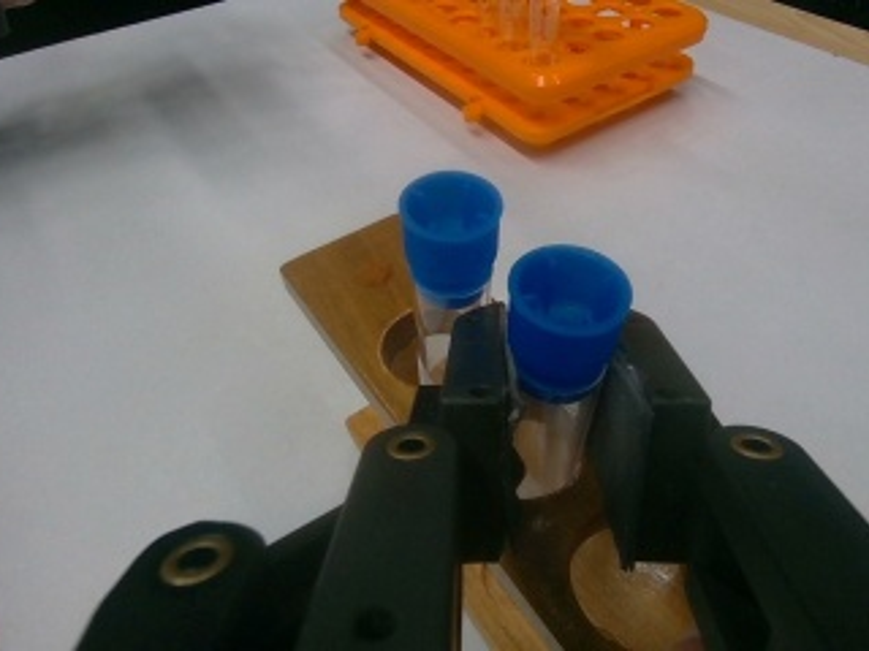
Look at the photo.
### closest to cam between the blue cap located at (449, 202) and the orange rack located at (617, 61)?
Looks like the blue cap.

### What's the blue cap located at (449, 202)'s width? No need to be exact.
The blue cap located at (449, 202): about 11 mm.

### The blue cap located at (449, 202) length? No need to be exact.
About 18 mm.

